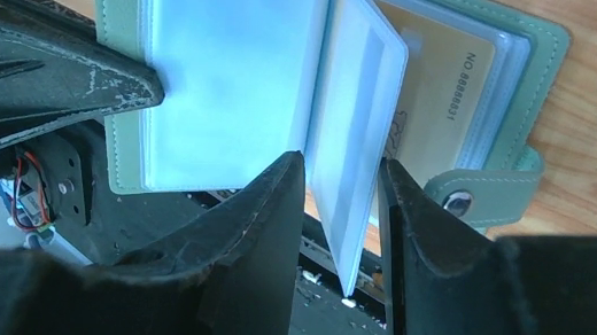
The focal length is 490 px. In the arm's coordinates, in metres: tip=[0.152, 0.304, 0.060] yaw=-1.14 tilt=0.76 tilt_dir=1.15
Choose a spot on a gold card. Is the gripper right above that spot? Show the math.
Gold card: pixel (450, 55)
Spot straight below the gripper: (351, 156)
Error right in the picture ≈ 0.021 m
Error up in the picture ≈ 0.029 m
Picture right, in the arm's axes = (cos(yaw), sin(yaw)) = (cos(-1.14), sin(-1.14)) = (0.418, -0.909)
Picture up, in the arm's axes = (-sin(yaw), cos(yaw)) = (0.909, 0.418)
Move = error right * picture right + error up * picture up = 0.021 * (0.418, -0.909) + 0.029 * (0.909, 0.418) = (0.035, -0.007) m
Target = tip + move = (0.152, 0.304) + (0.035, -0.007) = (0.187, 0.297) m
Distance to move = sqrt(0.035^2 + (-0.007)^2) = 0.036 m
Lined up (within 0.02 m)? 0.036 >= 0.02, so no
